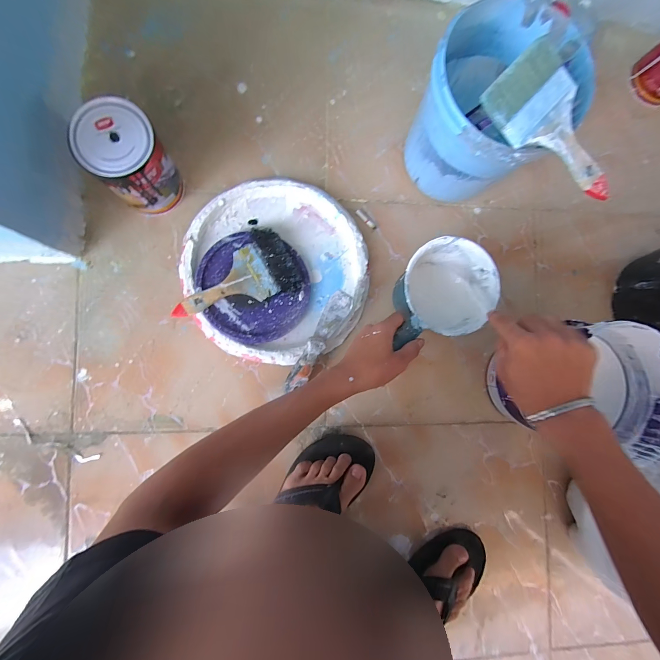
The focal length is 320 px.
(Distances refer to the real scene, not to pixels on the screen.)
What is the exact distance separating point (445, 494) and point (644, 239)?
64.9 centimetres

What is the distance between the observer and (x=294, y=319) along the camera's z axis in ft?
1.79

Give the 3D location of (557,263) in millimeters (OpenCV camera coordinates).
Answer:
(440, -129, 619)

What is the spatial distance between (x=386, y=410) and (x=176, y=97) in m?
0.66

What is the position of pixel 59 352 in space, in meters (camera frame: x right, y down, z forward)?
(-0.433, 0.036, 0.512)

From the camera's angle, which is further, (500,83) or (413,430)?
(413,430)

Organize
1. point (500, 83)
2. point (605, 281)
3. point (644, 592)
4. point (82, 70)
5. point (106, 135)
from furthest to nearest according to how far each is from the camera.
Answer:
point (605, 281) > point (82, 70) > point (106, 135) > point (500, 83) > point (644, 592)

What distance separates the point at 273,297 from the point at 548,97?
1.470 ft

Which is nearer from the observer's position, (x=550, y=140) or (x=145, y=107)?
(x=550, y=140)

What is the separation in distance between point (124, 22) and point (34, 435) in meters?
0.71

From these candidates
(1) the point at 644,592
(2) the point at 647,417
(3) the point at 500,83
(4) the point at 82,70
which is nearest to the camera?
(1) the point at 644,592

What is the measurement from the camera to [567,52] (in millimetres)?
437

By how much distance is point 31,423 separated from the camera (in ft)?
1.65

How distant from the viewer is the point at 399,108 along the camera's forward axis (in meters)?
0.60

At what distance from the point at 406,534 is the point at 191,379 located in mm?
456

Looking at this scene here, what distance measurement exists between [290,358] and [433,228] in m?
0.36

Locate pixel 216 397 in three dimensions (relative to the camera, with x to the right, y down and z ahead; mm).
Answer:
(-190, 113, 537)

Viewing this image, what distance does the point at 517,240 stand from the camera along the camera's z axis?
0.61 metres

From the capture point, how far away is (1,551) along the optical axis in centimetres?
49.8

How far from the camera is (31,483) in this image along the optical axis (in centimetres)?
49.8

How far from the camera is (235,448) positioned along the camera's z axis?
33.7 centimetres

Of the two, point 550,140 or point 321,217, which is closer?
point 550,140

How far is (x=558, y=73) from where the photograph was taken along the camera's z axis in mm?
379
